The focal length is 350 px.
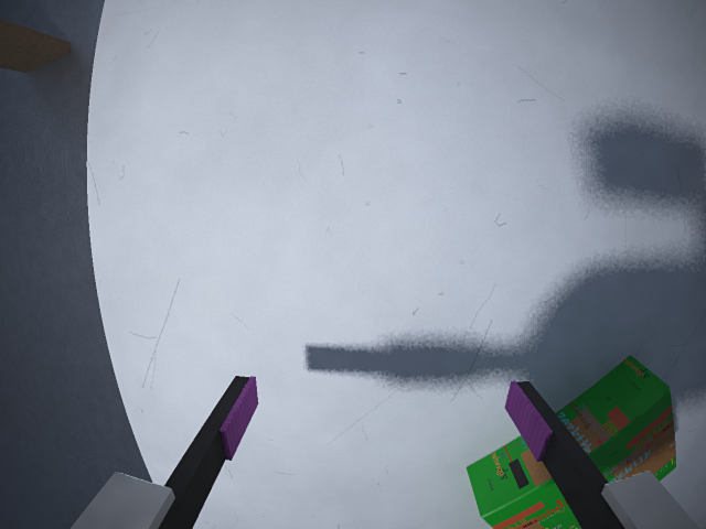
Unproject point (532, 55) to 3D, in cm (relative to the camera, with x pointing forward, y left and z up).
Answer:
(10.7, -6.9, 8.1)

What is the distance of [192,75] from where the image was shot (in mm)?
115

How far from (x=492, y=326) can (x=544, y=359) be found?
33 millimetres

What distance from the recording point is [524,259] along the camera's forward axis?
0.415ft

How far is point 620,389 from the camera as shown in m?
0.124

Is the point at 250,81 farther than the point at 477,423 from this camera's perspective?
No

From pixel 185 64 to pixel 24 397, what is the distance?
192.8 centimetres

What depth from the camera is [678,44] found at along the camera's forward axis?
0.096 m

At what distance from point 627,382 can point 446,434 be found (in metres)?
0.091

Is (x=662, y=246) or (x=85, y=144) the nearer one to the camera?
(x=662, y=246)

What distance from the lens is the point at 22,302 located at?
952mm

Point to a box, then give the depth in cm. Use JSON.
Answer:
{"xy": [606, 430], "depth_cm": 11.3}

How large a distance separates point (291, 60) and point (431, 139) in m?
0.059

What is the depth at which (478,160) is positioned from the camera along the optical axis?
0.119m

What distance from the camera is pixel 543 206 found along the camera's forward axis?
4.78 inches

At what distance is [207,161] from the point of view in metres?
0.123

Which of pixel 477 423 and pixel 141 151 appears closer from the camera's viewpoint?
pixel 141 151

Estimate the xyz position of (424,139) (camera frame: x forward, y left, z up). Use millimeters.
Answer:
(118, -25, 44)
